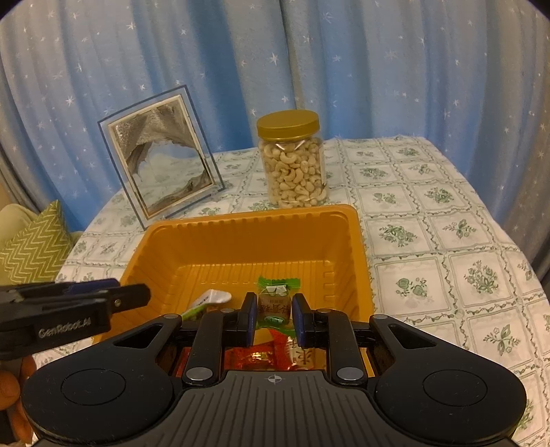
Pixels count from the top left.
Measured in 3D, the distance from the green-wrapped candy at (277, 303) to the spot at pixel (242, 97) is 0.62 m.
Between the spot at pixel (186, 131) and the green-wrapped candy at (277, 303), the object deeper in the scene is the spot at pixel (186, 131).
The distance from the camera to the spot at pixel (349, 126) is 0.62 m.
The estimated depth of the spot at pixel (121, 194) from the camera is 0.58 m.
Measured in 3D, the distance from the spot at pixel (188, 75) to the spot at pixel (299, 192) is 0.47 m.
